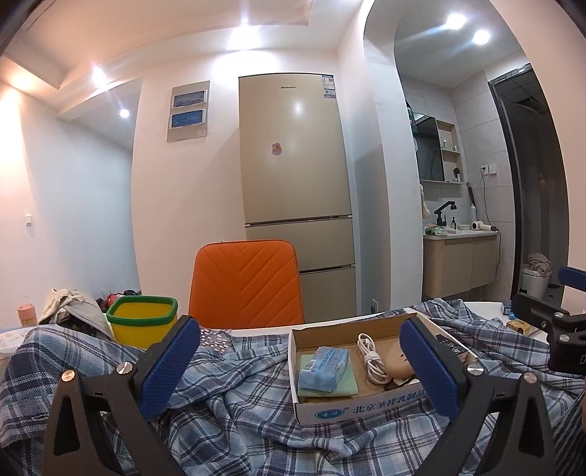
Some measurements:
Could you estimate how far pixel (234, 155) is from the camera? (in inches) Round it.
roughly 61 in
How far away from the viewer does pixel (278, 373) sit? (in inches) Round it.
roughly 13 in
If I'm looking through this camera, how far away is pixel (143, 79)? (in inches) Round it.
roughly 56 in
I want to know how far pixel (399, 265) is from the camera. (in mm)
roughly 1271 mm
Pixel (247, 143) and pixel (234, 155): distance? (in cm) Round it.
roughly 54 cm
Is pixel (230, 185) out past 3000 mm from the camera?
no
